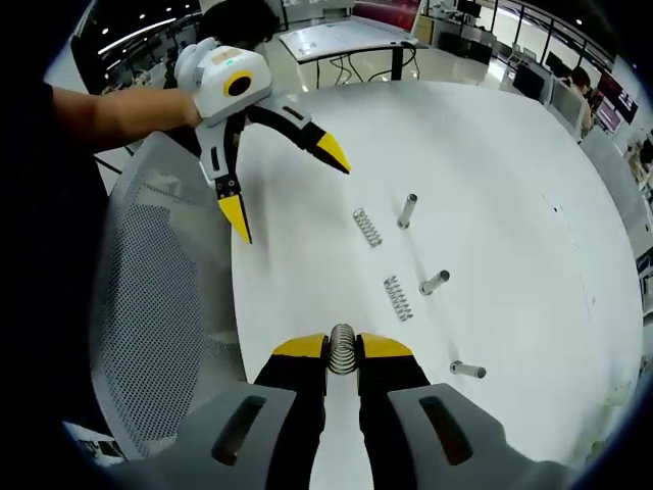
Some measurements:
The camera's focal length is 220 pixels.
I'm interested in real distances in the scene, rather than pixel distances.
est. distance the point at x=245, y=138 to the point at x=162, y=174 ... 8 inches
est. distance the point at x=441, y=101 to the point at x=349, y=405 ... 25 inches
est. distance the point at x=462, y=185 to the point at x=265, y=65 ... 12 inches
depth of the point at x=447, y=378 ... 7 inches
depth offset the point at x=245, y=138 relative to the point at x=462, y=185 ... 4 inches
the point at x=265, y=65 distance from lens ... 5 inches
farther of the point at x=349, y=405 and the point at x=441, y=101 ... The point at x=441, y=101
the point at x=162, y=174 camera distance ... 9 inches
